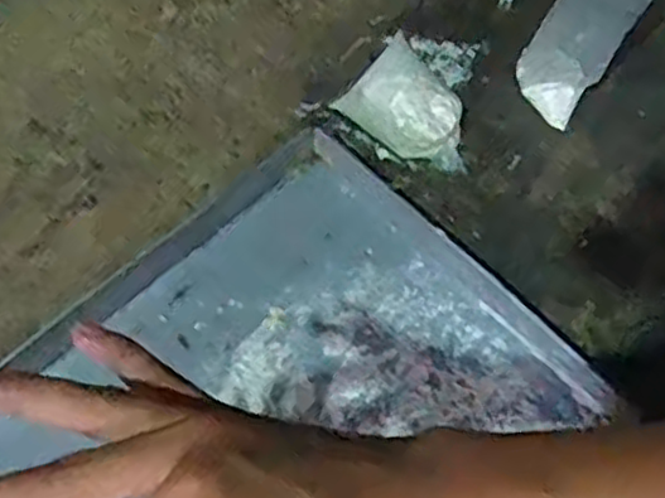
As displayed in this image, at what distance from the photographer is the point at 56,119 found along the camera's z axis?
3.109 ft

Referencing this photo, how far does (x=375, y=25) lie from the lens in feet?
3.153

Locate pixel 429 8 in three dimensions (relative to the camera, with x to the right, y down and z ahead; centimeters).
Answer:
(11.5, -28.8, 99.9)

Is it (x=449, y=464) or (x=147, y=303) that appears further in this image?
(x=147, y=303)

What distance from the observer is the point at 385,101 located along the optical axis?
856 mm

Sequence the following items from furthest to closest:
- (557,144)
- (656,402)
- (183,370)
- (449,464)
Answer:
(557,144), (183,370), (656,402), (449,464)

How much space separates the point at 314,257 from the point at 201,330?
0.123 meters

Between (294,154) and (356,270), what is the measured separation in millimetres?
147

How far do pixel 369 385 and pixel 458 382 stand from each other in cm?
7.9

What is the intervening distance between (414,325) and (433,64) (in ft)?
1.051

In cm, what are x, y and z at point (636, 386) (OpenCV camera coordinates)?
(26.1, 11.9, 72.3)

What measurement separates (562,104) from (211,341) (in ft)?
1.394

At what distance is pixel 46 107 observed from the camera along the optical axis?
95.5 centimetres

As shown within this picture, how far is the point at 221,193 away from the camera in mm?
874

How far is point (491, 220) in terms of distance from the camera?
0.840 meters

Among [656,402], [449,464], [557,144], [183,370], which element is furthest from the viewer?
[557,144]

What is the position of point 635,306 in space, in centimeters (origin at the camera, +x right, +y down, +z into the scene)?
(28.1, 5.5, 77.7)

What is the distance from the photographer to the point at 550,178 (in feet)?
2.735

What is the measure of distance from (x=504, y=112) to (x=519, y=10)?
0.155 metres

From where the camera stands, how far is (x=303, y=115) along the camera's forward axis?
0.914 m

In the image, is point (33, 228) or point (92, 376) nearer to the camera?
point (92, 376)

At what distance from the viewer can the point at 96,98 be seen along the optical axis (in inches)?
37.57

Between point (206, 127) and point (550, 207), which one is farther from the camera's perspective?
point (206, 127)
